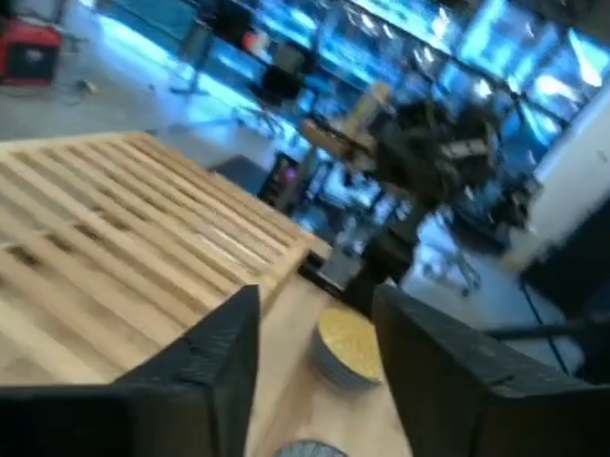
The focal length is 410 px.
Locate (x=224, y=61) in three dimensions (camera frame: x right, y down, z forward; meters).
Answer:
(-0.895, -1.839, 4.491)

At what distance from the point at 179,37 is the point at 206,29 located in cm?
32.4

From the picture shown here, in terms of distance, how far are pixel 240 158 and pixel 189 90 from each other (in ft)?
4.606

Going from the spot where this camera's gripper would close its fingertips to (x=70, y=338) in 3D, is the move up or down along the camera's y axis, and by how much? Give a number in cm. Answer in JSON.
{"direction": "down", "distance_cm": 3.7}

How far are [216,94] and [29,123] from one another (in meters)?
2.474

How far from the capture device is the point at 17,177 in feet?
0.964

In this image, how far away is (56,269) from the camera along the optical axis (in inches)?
9.41

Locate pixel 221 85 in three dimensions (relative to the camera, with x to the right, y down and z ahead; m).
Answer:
(-0.939, -1.601, 4.571)

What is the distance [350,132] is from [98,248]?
2.257 m

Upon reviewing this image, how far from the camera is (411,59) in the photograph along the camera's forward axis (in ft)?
14.163

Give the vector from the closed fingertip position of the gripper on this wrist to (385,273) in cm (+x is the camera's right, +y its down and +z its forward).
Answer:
(13.5, 5.9, 61.7)

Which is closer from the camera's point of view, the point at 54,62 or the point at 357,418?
the point at 357,418

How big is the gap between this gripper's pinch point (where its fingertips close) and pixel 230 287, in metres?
0.219

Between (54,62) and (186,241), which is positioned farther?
(54,62)

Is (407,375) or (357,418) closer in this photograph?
(407,375)

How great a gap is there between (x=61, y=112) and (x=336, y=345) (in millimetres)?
2961

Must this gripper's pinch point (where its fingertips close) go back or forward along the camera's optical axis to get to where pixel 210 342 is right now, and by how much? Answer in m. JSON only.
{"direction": "back", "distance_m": 0.039}

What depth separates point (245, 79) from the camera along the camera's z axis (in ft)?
14.811

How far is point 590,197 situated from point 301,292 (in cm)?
446.5

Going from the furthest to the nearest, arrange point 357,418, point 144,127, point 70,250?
point 144,127, point 357,418, point 70,250

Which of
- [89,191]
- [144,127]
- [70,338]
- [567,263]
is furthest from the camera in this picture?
[567,263]

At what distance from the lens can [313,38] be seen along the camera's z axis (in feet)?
14.140

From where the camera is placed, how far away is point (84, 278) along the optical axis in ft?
0.803

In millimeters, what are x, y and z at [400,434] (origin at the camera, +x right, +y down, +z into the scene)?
(123, 268, 536)

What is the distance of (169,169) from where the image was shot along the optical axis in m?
0.440

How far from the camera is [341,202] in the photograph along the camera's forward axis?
3.508 metres

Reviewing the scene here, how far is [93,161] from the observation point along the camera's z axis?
370mm
